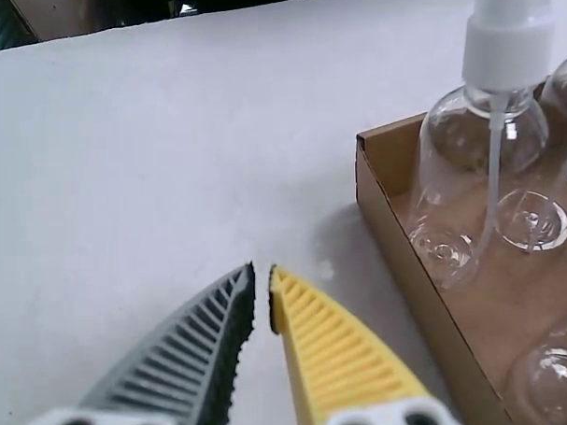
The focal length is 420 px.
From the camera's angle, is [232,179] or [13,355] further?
[232,179]

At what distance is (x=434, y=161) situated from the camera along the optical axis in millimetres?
153

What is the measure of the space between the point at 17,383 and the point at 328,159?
20.4cm

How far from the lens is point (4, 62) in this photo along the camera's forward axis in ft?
1.293

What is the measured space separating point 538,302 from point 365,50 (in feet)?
0.733

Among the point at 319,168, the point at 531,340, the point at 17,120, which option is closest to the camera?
the point at 531,340

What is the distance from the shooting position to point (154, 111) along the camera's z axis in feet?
1.046

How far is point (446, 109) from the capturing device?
14.6 centimetres

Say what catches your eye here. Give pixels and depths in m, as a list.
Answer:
- box (391, 221): 0.184 m

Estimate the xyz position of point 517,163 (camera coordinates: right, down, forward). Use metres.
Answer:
(0.080, -0.017, 0.144)

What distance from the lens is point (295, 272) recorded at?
221mm

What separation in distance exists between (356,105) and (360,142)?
0.101 m

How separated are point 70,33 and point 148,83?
935 millimetres

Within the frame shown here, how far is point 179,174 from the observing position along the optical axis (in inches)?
10.84

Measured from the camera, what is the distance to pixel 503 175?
148 mm

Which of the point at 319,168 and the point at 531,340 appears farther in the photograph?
the point at 319,168

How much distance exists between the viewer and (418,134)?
209 millimetres

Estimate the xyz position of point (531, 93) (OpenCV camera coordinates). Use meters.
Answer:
(0.076, -0.036, 0.129)
